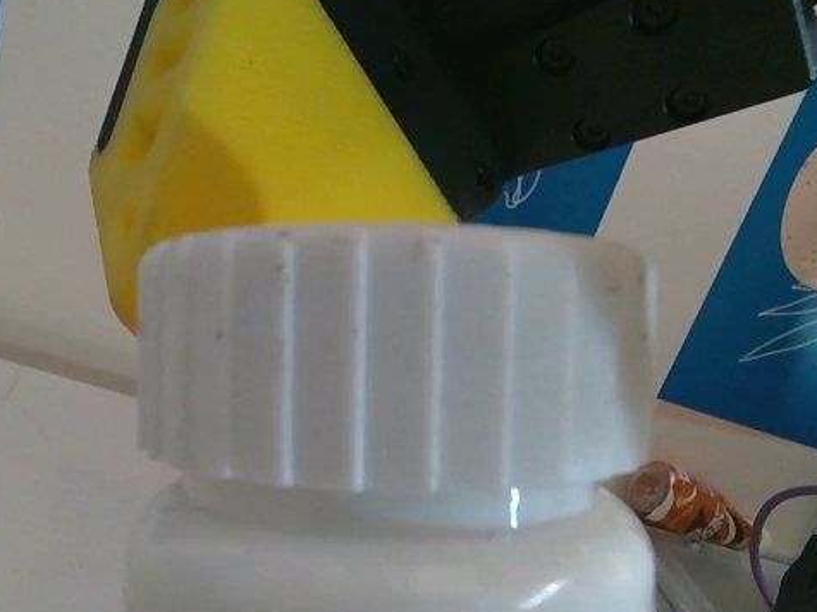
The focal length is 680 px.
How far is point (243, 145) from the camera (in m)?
0.087
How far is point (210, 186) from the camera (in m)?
0.084
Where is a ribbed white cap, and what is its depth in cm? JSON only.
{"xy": [382, 356], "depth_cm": 5.0}
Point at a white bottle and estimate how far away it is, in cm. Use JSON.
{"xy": [389, 595], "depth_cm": 5.0}
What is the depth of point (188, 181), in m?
0.081
